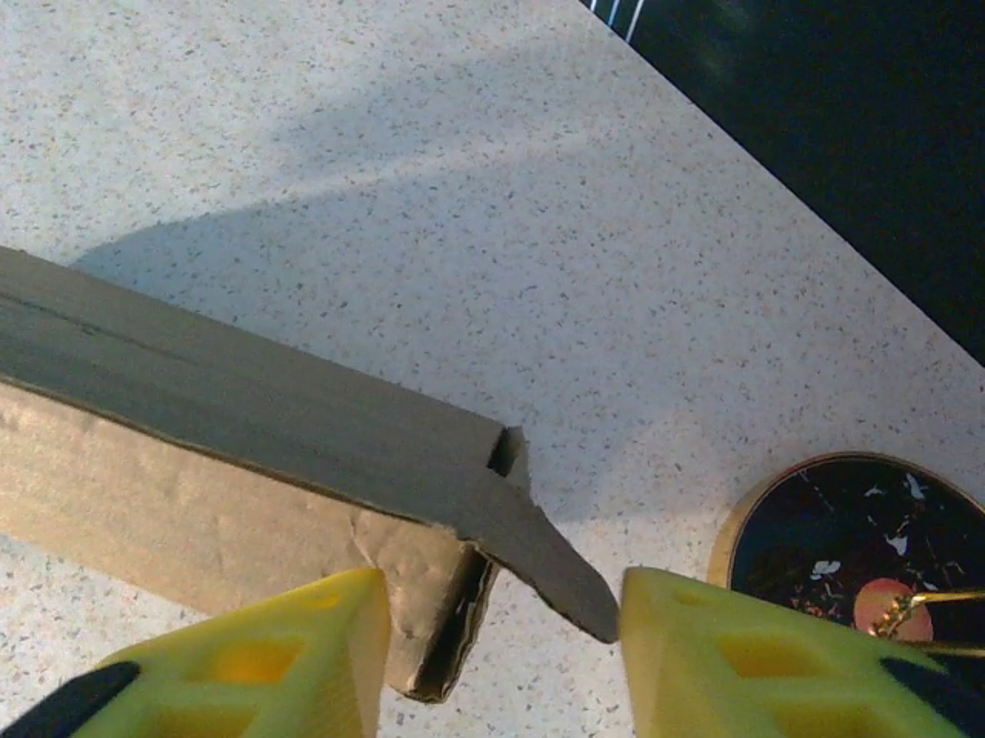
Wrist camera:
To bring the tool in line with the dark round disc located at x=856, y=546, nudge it right.
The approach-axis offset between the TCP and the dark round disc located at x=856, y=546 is 14.7 centimetres.
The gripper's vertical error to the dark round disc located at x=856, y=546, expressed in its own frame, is 12.2 centimetres down.
